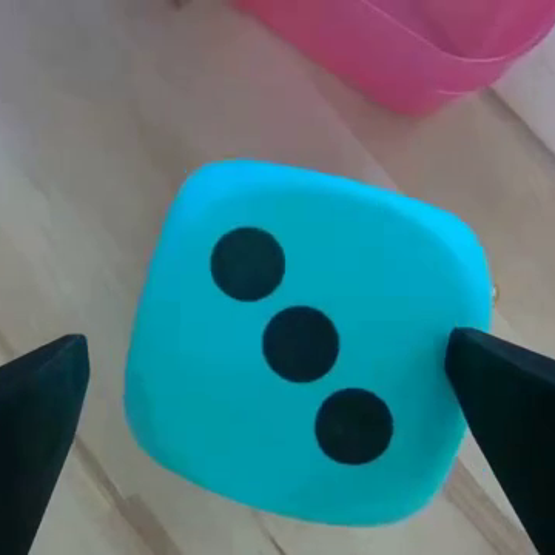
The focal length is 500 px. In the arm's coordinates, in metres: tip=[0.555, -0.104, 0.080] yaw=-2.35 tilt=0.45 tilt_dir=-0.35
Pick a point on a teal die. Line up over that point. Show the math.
Teal die: pixel (319, 276)
Going straight down, the gripper lands at: (283, 355)
Gap right in the image ≈ 0.009 m
Gap up in the image ≈ 0.018 m
Image right, in the arm's axes = (cos(yaw), sin(yaw)) = (cos(-2.35), sin(-2.35)) = (-0.703, -0.711)
Image up, in the arm's axes = (-sin(yaw), cos(yaw)) = (0.711, -0.703)
Move = gap right * image right + gap up * image up = 0.009 * (-0.703, -0.711) + 0.018 * (0.711, -0.703) = (0.006, -0.019) m
New position = tip + move = (0.555, -0.104) + (0.006, -0.019) = (0.561, -0.123) m
Length of the move = sqrt(0.006^2 + (-0.019)^2) = 0.01992 m
Lined up to begin with (within 0.02 m)? 0.01992 < 0.02, so yes
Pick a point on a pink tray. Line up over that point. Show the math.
Pink tray: pixel (418, 51)
Going straight down, the gripper lands at: (283, 355)
Gap right in the image ≈ 0.034 m
Gap up in the image ≈ 0.075 m
Image right, in the arm's axes = (cos(yaw), sin(yaw)) = (cos(-2.35), sin(-2.35)) = (-0.703, -0.711)
Image up, in the arm's axes = (-sin(yaw), cos(yaw)) = (0.711, -0.703)
Move = gap right * image right + gap up * image up = 0.034 * (-0.703, -0.711) + 0.075 * (0.711, -0.703) = (0.029, -0.077) m
New position = tip + move = (0.555, -0.104) + (0.029, -0.077) = (0.584, -0.181) m
Length of the move = sqrt(0.029^2 + (-0.077)^2) = 0.082 m
Lined up to begin with (within 0.02 m)? 0.082 >= 0.02, so no
